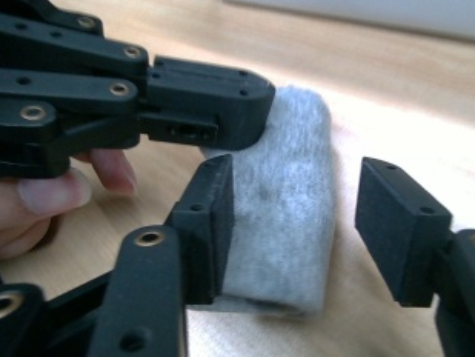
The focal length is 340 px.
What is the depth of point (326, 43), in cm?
18.0
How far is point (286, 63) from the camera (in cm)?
18.1
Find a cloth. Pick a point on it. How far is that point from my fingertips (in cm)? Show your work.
Where the fingertips would meet: pixel (294, 191), depth ≈ 11.2 cm
Cloth: pixel (283, 183), depth ≈ 9.7 cm
Forward = object depth − fingertip depth = 9.7 − 11.2 = -1.5 cm
Right of the fingertips ≈ -0.4 cm
Down from the fingertips ≈ -0.3 cm
Straight-line distance = √(forward² + right² + down²) = √((-1.5)² + (-0.4)² + (-0.3)²) = 1.6 cm
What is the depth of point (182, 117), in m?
0.103
